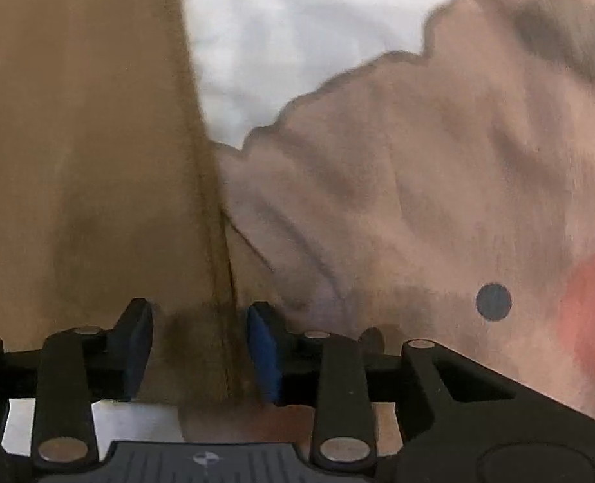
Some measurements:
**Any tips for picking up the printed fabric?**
Pinch a fold or edge gently and lift slowly so it doesn't snag or stretch.

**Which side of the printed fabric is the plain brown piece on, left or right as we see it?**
Left

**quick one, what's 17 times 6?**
102

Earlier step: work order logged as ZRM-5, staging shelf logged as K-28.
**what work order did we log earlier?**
ZRM-5

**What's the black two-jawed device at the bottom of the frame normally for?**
It's a gripper, used to grasp and move objects.

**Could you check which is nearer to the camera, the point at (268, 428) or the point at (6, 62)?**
The point at (268, 428) is closer.

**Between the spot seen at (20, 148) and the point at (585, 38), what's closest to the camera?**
It's the point at (585, 38).

